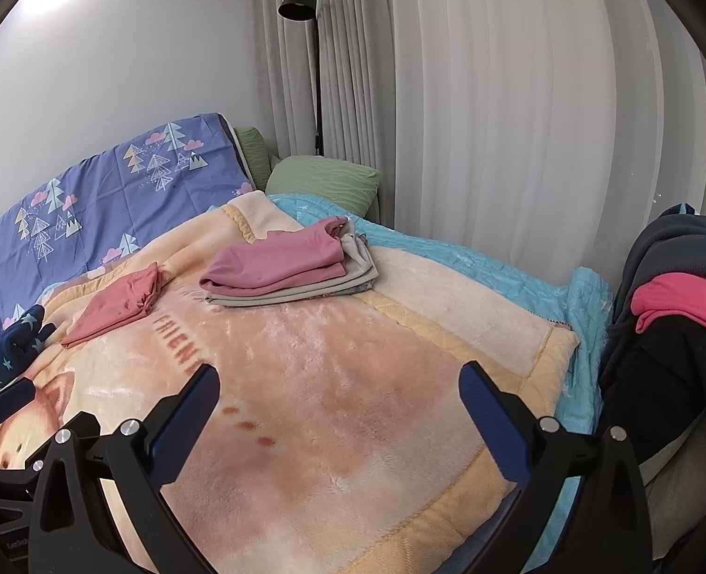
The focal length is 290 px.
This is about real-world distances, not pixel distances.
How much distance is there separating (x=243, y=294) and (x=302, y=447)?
0.662 feet

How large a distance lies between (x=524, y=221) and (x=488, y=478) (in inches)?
25.66

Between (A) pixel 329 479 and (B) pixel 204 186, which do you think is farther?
(B) pixel 204 186

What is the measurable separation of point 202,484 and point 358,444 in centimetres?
13.5

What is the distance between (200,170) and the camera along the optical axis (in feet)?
3.189

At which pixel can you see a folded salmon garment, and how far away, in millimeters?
(117, 307), 395 millimeters

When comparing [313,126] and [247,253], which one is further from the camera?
[313,126]

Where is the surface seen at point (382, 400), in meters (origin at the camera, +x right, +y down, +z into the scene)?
(0.026, 0.098, 0.235)

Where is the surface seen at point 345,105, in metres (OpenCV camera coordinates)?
(-0.021, -0.648, 0.879)

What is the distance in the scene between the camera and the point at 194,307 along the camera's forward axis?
14.27 inches

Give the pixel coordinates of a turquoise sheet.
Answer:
[486,269]

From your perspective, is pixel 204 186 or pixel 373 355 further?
pixel 204 186

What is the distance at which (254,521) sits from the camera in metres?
0.150

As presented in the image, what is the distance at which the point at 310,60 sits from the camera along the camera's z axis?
2.906 feet

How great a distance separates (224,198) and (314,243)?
0.821 m

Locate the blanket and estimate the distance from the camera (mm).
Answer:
[346, 423], 216 mm

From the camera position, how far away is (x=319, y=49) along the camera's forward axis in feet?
2.703

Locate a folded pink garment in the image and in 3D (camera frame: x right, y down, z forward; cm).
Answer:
[280, 265], at (-9.2, -2.8, 36.0)

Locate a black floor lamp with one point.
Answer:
(299, 1)

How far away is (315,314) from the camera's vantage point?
12.96 inches

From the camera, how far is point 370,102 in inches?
31.33

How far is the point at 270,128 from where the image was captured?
4.218 feet
